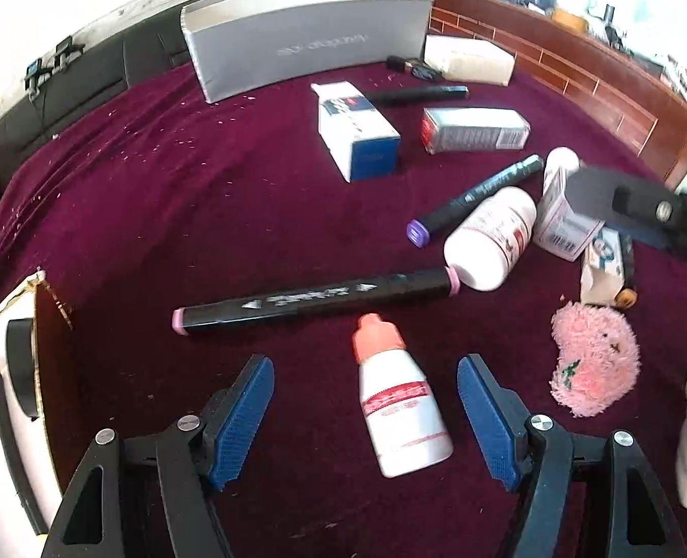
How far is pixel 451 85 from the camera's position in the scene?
30.0 centimetres

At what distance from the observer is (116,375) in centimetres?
13.7

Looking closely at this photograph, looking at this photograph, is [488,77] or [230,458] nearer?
[230,458]

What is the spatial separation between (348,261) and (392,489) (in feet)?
0.387

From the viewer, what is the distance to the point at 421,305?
15.5cm

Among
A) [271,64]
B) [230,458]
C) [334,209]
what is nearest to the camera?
[230,458]

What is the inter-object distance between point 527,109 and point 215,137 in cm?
34.0

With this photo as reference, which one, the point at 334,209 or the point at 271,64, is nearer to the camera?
the point at 334,209

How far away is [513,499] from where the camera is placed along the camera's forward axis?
0.099 m

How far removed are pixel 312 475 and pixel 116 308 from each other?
0.502ft

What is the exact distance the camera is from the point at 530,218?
15.2cm

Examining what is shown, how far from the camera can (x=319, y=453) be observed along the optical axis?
11.9 centimetres

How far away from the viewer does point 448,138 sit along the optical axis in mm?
211

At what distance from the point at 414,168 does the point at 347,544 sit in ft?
0.755

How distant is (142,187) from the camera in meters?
0.220

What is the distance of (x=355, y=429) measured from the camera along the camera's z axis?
0.125 meters

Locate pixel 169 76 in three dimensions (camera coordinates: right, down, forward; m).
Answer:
(-0.290, -0.327, 0.369)

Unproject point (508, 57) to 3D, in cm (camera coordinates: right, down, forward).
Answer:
(20.9, -29.1, 28.6)

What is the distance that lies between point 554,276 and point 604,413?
0.091m

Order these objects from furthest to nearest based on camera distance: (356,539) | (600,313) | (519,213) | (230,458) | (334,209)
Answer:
(334,209), (519,213), (600,313), (356,539), (230,458)

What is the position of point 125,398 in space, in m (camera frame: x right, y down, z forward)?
(-0.120, 0.064, 0.131)

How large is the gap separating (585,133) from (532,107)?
2.91 inches

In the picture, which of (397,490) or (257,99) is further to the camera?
(257,99)
